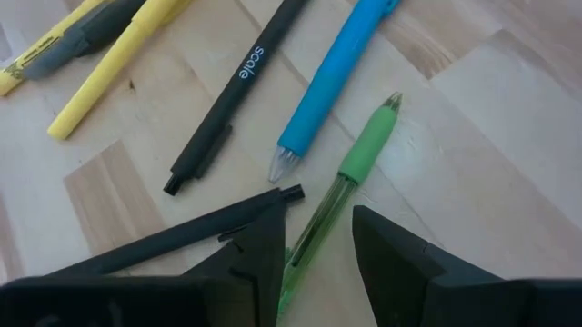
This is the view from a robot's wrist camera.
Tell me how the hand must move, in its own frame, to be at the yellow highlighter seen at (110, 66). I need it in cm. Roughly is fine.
11 to the left, 5 up, 7 forward
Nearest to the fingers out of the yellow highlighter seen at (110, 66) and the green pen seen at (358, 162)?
green pen
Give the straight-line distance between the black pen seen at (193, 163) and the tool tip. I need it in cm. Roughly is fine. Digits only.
7
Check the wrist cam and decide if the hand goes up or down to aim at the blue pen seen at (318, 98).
up
